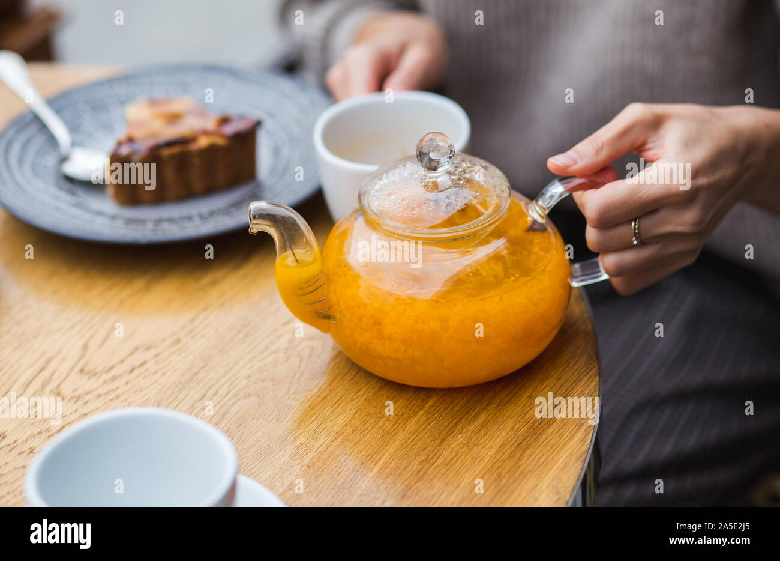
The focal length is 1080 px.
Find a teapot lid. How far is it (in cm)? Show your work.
Pixel: (435, 193)
Edges: (359, 196), (510, 190)
Size in the image = √((510 - 359)² + (196 - 190)²) = 151 px
Physical size ≈ 7.8 cm
Distance from the camera = focal length × physical size / size in the image = 1080 × 7.8 / 151 = 55.8 cm
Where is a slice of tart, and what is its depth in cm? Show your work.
Pixel: (179, 152)
Edges: (109, 163), (254, 140)
Size in the image = √((254 - 109)² + (163 - 140)²) = 147 px
Physical size ≈ 10.2 cm
Distance from the camera = focal length × physical size / size in the image = 1080 × 10.2 / 147 = 74.9 cm
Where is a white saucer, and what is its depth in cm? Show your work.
Pixel: (254, 494)
Edges: (236, 487), (285, 506)
Size in the image = √((285 - 236)² + (506 - 487)²) = 53 px
Physical size ≈ 2.5 cm
Distance from the camera = focal length × physical size / size in the image = 1080 × 2.5 / 53 = 50.9 cm
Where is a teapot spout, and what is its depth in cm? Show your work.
Pixel: (294, 262)
Edges: (267, 200), (325, 332)
Size in the image = √((325 - 267)² + (332 - 200)²) = 144 px
Physical size ≈ 7.5 cm
Distance from the camera = focal length × physical size / size in the image = 1080 × 7.5 / 144 = 56.2 cm
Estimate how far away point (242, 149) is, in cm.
75.4
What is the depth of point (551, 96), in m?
0.860
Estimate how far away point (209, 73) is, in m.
0.872
